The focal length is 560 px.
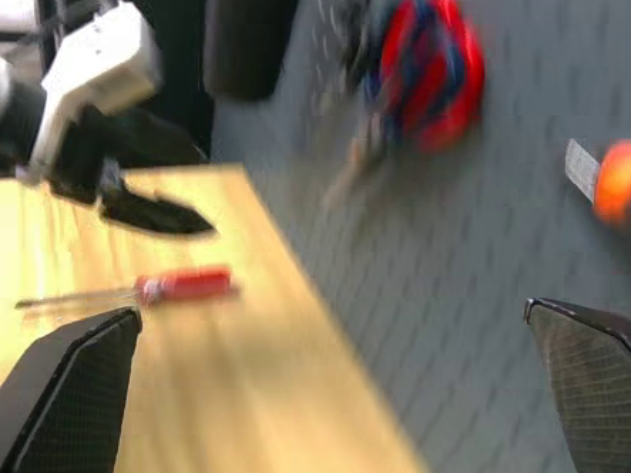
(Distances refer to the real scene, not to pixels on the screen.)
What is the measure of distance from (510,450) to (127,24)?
33.1cm

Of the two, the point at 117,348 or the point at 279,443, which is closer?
the point at 117,348

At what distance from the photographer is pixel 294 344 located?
18.12 inches

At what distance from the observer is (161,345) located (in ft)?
1.424

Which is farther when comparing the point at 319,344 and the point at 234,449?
the point at 319,344

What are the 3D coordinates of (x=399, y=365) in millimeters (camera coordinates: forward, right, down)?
(404, 60, 93)

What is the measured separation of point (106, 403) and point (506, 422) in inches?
11.05

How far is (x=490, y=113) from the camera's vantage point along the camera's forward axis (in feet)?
1.003

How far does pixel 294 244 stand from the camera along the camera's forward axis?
0.557m

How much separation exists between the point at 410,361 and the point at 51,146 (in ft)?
0.892

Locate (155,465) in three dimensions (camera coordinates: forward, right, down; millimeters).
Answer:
(355, -105, 151)

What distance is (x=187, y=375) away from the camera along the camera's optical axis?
1.363 ft

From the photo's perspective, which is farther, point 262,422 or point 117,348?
point 262,422

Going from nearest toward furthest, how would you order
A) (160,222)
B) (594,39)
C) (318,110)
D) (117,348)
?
(117,348) → (594,39) → (160,222) → (318,110)

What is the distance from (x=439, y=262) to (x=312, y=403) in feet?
0.485

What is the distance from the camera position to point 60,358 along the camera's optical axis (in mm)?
74

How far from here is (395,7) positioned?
1.136 feet

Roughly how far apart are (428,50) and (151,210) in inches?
8.05

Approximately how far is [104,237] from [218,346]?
17.3 centimetres

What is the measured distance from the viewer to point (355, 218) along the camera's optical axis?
0.445 metres

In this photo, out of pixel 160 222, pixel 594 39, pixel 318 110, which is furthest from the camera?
pixel 318 110

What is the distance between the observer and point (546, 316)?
10.3 cm

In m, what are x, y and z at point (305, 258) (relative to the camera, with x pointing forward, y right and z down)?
(0.535, -0.010, 0.022)
